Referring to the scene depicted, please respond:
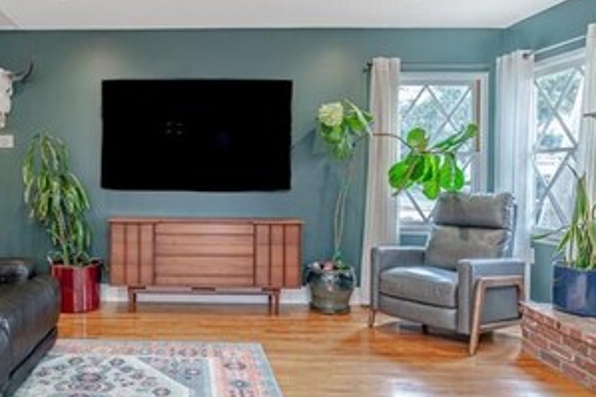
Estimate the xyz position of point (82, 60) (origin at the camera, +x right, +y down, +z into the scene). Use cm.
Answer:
(-190, -122, 421)

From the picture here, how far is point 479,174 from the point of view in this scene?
5003 millimetres

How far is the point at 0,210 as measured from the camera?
13.6 feet

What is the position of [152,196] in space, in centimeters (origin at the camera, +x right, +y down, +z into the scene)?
(-131, -2, 442)

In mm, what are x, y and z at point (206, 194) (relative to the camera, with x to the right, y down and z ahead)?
(-838, -35, 4496)

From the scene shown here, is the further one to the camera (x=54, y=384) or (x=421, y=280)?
(x=421, y=280)

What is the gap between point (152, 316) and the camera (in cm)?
394

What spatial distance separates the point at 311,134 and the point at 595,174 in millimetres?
1947

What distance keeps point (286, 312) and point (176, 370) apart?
1.65 m

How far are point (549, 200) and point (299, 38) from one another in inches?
90.8

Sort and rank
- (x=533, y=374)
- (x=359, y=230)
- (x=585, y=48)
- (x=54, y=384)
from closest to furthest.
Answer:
(x=54, y=384) → (x=533, y=374) → (x=585, y=48) → (x=359, y=230)

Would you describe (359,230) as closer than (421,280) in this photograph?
No

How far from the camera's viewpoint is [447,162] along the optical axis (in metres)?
4.59

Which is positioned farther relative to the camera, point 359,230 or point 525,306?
point 359,230

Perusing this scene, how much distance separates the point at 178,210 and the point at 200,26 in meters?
1.61

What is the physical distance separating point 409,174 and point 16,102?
3.40 m

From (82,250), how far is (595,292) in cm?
352

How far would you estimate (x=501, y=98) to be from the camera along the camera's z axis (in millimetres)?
4742

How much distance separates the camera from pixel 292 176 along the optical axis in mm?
4660

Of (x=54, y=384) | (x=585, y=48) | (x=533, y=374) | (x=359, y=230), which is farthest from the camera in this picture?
(x=359, y=230)

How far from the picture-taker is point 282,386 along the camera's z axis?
9.33 feet

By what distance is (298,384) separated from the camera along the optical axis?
2896 mm

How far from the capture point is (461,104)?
16.4 ft
